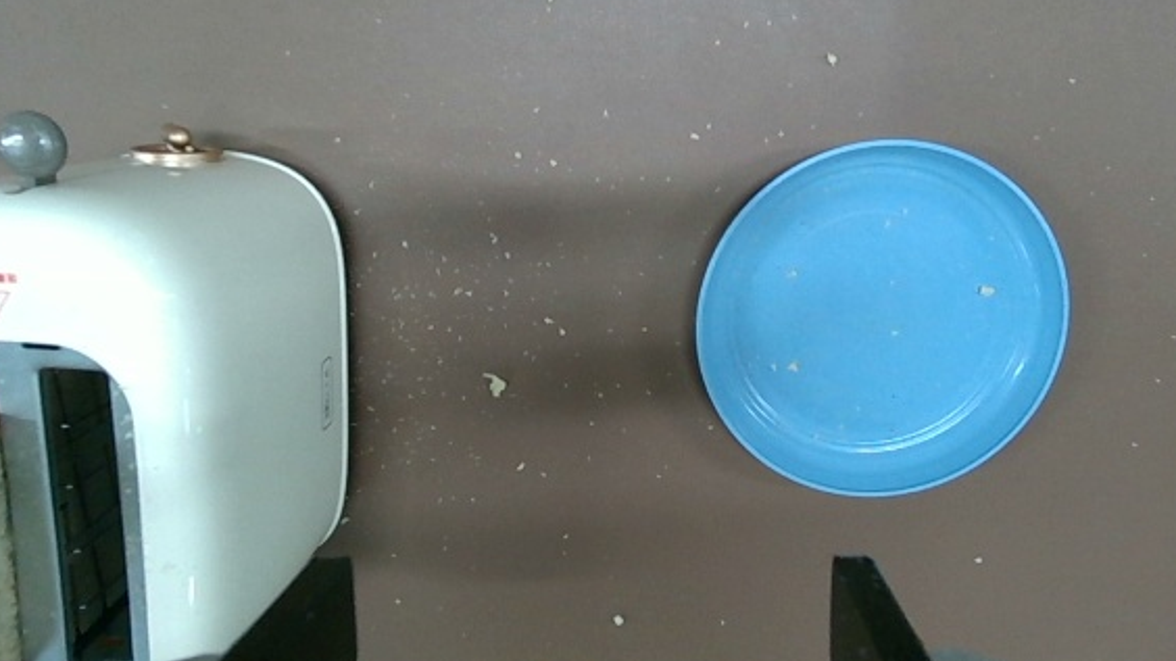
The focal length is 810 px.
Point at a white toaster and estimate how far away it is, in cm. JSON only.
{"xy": [161, 386], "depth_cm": 28.5}
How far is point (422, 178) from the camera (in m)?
0.43
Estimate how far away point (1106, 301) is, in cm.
45.5
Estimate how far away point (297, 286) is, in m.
0.37
